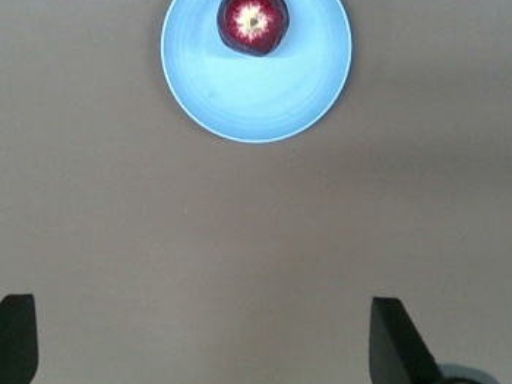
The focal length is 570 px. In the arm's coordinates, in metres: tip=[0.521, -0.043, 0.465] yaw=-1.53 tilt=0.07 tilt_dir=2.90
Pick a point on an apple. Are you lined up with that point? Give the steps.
Apple: at (253, 21)
Where the gripper would land: (238, 106)
Error right in the image ≈ 0.019 m
Error up in the image ≈ 0.091 m
Image right, in the arm's axes = (cos(yaw), sin(yaw)) = (cos(-1.53), sin(-1.53)) = (0.041, -0.999)
Image up, in the arm's axes = (-sin(yaw), cos(yaw)) = (0.999, 0.041)
Move = error right × image right + error up × image up = 0.019 × (0.041, -0.999) + 0.091 × (0.999, 0.041) = (0.092, -0.015) m
New position = tip + move = (0.521, -0.043) + (0.092, -0.015) = (0.613, -0.058) m
Distance to move = √(0.092² + (-0.015)²) = 0.093 m
Lined up (within 0.02 m)? 0.093 ≥ 0.02, so no
